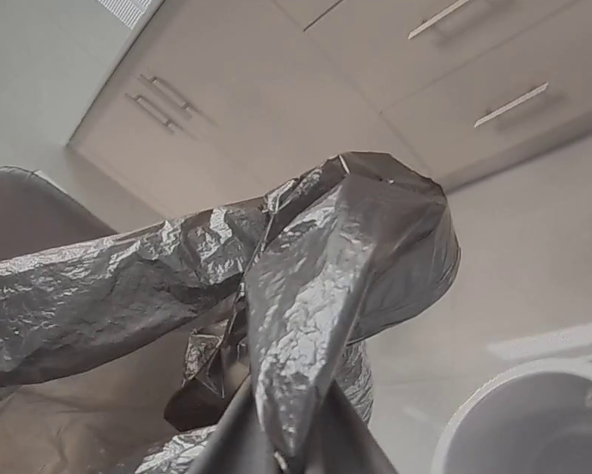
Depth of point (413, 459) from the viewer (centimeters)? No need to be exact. 65
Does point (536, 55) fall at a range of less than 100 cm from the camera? Yes
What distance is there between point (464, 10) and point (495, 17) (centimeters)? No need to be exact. 5
